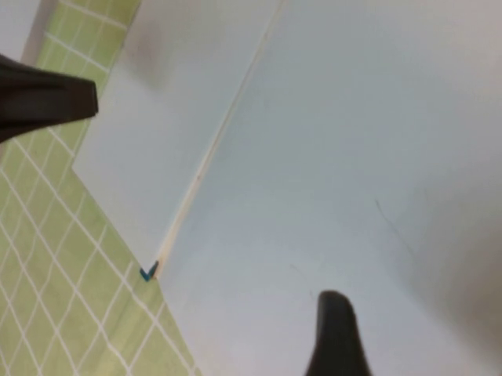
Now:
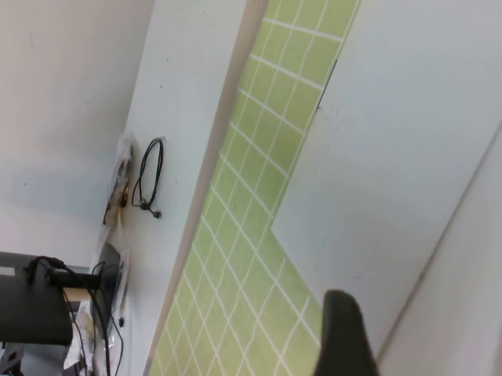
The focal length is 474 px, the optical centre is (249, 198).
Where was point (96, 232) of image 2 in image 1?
out of view
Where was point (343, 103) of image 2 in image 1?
[143, 38]
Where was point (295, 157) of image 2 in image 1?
[98, 94]
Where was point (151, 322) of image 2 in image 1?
out of view
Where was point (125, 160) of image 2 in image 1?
out of view
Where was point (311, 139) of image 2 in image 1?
[114, 75]
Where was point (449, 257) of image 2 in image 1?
[220, 159]
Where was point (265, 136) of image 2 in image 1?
hidden
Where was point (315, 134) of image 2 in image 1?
[118, 69]
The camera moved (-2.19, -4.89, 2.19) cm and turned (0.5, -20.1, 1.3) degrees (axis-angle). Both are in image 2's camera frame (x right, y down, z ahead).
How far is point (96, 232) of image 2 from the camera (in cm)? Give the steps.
Match in image 1: out of view, so can't triangulate
Depth by eye ≈ 124.2 cm
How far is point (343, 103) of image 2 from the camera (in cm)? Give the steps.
Match in image 1: (143, 38)
Lens distortion: small
Corrected for the turn = (143, 38) rotated by (-0.5, 20.1, -1.3) degrees = (308, 46)
Parallax in y = 46 - 103 = -57 px
Pixels from centre = 46 - 198 = -152 px
Depth = (focal length · move down - pixels from centre · move ahead) / parallax = (474 · (-4.89) - (-152) · 2.19) / (-57) = (-2317.86 - (-332.88)) / (-57) = -1984.98 / (-57) = 34.8 cm
